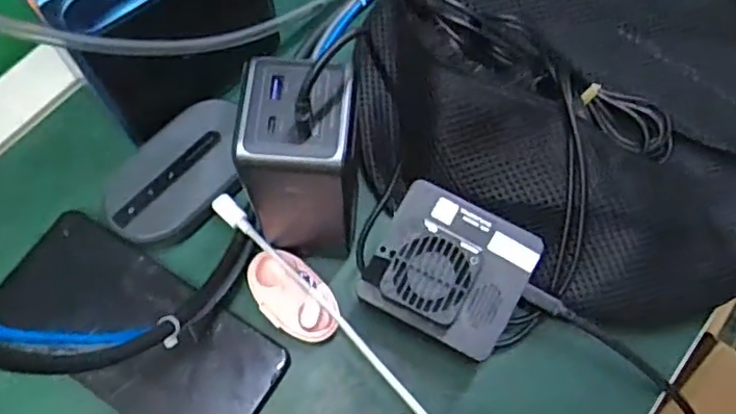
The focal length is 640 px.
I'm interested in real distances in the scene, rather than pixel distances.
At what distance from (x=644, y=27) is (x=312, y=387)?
306mm

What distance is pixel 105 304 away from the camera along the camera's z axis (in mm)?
352

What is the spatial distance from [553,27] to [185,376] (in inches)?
13.30

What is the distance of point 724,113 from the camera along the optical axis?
0.41 m

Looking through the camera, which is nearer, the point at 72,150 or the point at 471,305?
the point at 471,305

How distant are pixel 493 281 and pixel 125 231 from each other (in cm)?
20.9

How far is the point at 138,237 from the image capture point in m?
0.37

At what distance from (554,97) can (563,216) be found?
0.215ft

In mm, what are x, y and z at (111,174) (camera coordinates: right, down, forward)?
(-157, -20, 392)

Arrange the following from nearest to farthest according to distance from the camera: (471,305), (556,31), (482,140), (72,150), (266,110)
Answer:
(266,110)
(471,305)
(482,140)
(72,150)
(556,31)

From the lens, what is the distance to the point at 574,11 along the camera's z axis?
0.44m

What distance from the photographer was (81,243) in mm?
371

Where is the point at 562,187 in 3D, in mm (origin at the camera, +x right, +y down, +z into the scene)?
(106, -10, 347)

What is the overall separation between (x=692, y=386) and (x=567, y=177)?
620mm

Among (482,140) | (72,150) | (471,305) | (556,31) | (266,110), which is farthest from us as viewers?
(556,31)

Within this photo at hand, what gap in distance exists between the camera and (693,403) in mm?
832

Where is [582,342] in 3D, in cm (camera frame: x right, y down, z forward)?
(11.9, 7.5, 35.3)

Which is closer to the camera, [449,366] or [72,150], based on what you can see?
[449,366]

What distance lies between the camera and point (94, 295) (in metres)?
0.35

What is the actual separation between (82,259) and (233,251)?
0.279 feet

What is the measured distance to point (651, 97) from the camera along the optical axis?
421mm

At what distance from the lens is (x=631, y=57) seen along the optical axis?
42.3cm
